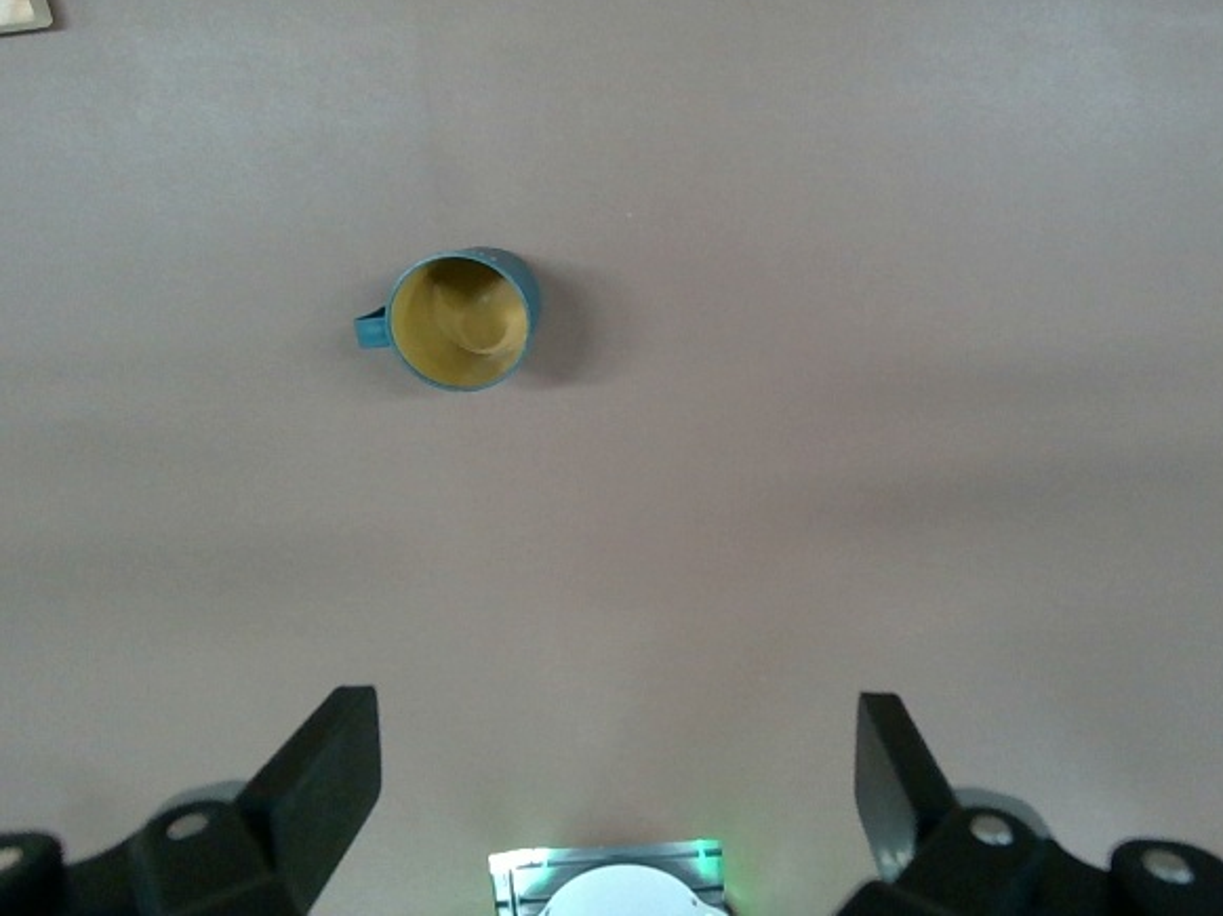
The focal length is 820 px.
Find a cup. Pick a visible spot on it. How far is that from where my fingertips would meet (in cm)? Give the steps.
Where the fingertips would meet: pixel (625, 710), depth ≈ 16.4 cm
Cup: pixel (459, 314), depth ≈ 56.3 cm
Forward = object depth - fingertip depth = 56.3 - 16.4 = 39.9 cm
Right of the fingertips ≈ -14.1 cm
Down from the fingertips ≈ -12.8 cm
Total distance = √(forward² + right² + down²) = √(39.9² + (-14.1)² + (-12.8)²) = 44.2 cm
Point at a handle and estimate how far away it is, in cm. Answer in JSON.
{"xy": [371, 327], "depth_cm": 48.3}
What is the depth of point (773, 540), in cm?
62.1
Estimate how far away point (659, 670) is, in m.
0.65
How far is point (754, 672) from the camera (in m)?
0.65
